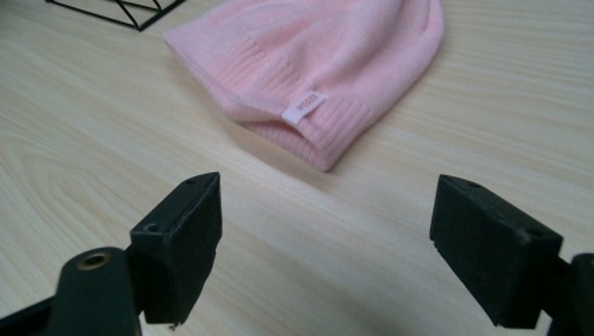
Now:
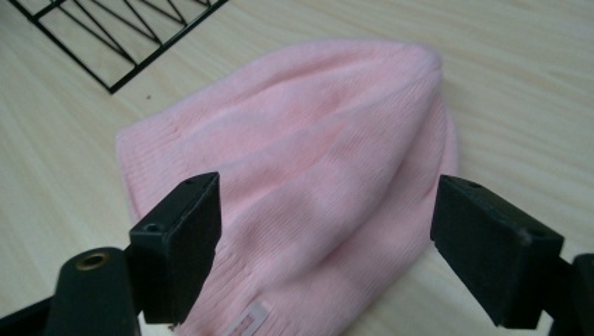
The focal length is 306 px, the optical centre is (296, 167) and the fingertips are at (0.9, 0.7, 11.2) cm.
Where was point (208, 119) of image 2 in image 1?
[242, 12]
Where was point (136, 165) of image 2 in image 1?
[187, 44]
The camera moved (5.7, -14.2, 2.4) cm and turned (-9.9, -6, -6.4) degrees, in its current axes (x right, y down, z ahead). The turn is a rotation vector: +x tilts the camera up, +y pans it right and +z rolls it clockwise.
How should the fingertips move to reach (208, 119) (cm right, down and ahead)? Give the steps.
Match in image 1: (242, 12)
Lens distortion: small
Corrected for the turn = (242, 12) rotated by (9.9, 6, 6.4) degrees = (293, -63)
Disparity in y = -63 - 119 = -182 px
Pixels from centre = -63 - 167 = -230 px
Depth = (focal length * move down - pixels from centre * move ahead) / disparity = (306 * (-14.2) - (-230) * 2.4) / (-182) = (-4345.2 - (-552)) / (-182) = -3793.2 / (-182) = 20.8 cm
Right of the camera = (x - centre x) * depth / focal length = (208 - 296) * 20.8 / 306 = -6.0 cm
Down from the camera = (y - centre y) * depth / focal length = (119 - 167) * 20.8 / 306 = -3.3 cm
From the fingertips = (right, down, depth) - fingertips = (-6.0, -3.3, 20.8) - (0.9, 0.7, 11.2) = (-6.9, -4.0, 9.6) cm
Between the fingers? no
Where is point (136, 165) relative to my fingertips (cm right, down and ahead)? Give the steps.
Match in image 1: (187, 44)
Lens distortion: small
Corrected for the turn = (187, 44) rotated by (9.9, 6, 6.4) degrees = (232, -28)
Disparity in y = -28 - 165 = -193 px
Pixels from centre = -28 - 167 = -195 px
Depth = (focal length * move down - pixels from centre * move ahead) / disparity = (306 * (-14.2) - (-195) * 2.4) / (-193) = (-4345.2 - (-468)) / (-193) = -3877.2 / (-193) = 20.1 cm
Right of the camera = (x - centre x) * depth / focal length = (136 - 296) * 20.1 / 306 = -10.5 cm
Down from the camera = (y - centre y) * depth / focal length = (165 - 167) * 20.1 / 306 = -0.1 cm
From the fingertips = (right, down, depth) - fingertips = (-10.5, -0.1, 20.1) - (0.9, 0.7, 11.2) = (-11.4, -0.8, 8.9) cm
Between the fingers? no
